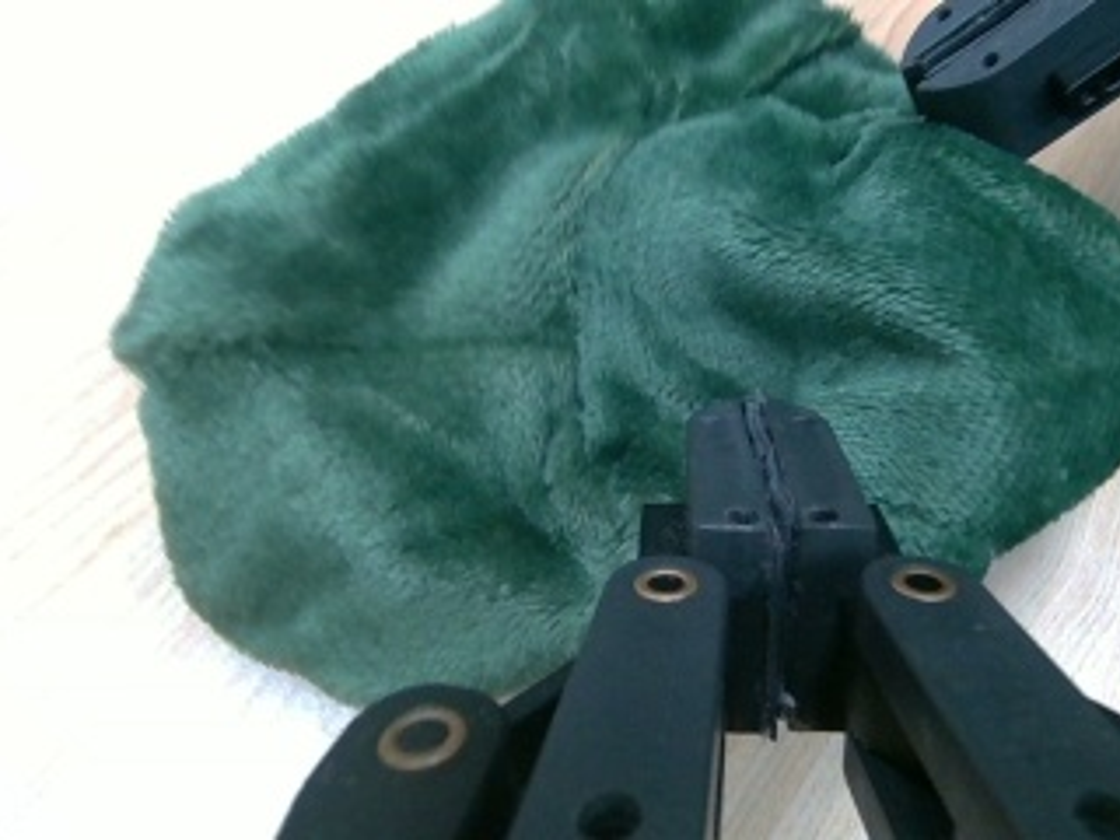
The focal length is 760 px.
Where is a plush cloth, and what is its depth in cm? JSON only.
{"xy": [628, 218], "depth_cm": 13.3}
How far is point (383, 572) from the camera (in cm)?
11.7
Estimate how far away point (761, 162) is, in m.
0.135
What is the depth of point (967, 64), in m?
0.125
